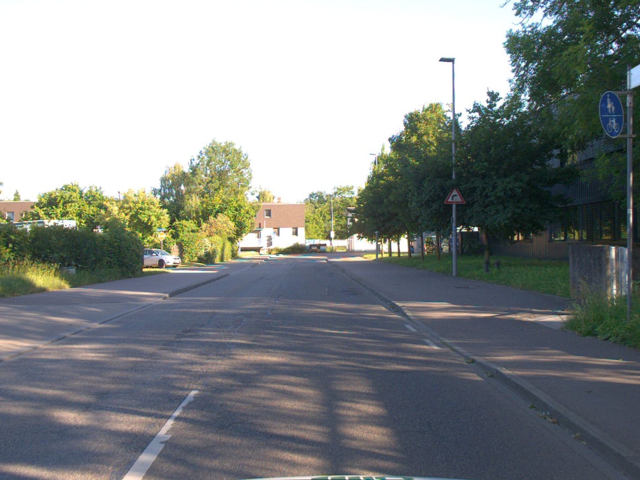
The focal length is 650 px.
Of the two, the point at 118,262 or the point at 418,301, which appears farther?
the point at 118,262

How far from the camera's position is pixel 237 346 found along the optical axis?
905 centimetres

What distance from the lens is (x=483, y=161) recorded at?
996 inches

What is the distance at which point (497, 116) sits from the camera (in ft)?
86.1

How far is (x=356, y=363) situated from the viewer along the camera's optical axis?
312 inches

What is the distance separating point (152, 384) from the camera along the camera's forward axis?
6777 millimetres

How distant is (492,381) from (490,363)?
869mm

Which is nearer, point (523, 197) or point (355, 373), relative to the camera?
point (355, 373)

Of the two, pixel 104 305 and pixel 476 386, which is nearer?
pixel 476 386

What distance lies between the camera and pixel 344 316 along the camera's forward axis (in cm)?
1294

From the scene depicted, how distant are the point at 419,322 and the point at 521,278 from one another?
806 centimetres

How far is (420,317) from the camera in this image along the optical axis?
42.6 ft

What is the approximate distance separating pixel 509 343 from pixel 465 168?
18430mm

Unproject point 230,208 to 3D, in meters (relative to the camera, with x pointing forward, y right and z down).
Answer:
(70.70, -9.79, -3.26)

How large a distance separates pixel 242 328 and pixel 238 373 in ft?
12.3

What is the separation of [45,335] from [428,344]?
21.0 feet

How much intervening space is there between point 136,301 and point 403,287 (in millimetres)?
7993

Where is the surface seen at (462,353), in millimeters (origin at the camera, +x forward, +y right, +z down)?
(8764, 1939, 1473)

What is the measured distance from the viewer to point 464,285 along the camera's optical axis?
19.7 m

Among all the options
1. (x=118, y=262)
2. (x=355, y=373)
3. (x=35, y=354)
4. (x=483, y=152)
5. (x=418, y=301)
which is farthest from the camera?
(x=118, y=262)

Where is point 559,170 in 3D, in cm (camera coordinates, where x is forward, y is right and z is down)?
(2775, 1032, -288)

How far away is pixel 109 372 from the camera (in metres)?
7.50

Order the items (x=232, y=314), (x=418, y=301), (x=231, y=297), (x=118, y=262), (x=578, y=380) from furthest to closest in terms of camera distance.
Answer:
(x=118, y=262) > (x=231, y=297) > (x=418, y=301) > (x=232, y=314) > (x=578, y=380)
